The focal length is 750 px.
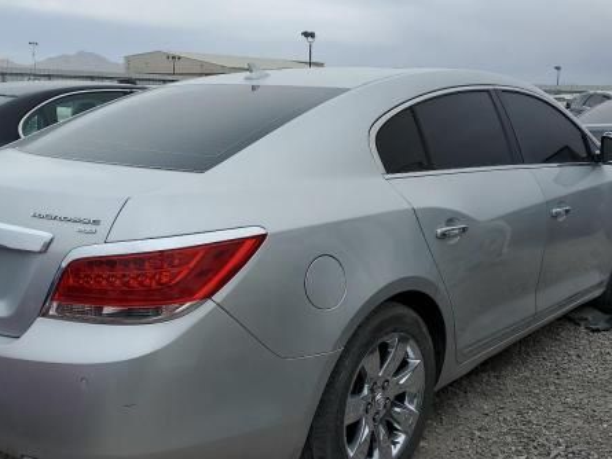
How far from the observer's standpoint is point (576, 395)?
11.6 feet

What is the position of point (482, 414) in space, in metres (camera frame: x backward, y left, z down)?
(-3.31, -0.78, 0.82)

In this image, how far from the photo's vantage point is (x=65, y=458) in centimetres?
203

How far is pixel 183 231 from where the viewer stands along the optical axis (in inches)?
79.2

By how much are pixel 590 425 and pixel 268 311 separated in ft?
5.99

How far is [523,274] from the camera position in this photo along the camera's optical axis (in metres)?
3.31

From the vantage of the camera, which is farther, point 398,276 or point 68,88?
point 68,88

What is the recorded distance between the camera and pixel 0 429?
6.82 feet

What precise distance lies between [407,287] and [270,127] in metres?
0.73

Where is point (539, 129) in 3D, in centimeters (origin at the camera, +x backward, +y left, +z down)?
(-377, -117, -50)

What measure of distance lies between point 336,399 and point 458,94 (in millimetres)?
1549

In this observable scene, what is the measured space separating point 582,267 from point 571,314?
0.82 m

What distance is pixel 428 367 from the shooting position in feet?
9.16

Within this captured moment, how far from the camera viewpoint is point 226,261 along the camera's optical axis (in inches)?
80.2

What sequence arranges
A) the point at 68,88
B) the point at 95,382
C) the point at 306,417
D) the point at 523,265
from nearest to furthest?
the point at 95,382
the point at 306,417
the point at 523,265
the point at 68,88

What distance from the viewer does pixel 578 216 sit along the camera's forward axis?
3.77 meters

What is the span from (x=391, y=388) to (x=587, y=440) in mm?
1002

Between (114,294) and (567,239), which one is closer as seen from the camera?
(114,294)

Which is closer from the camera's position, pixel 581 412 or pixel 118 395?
pixel 118 395

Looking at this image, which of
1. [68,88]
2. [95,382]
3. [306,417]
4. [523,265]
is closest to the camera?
[95,382]

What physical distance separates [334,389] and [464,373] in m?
0.98

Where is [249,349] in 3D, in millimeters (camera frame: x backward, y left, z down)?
(-2087, 159, 339)

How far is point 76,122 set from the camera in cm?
315
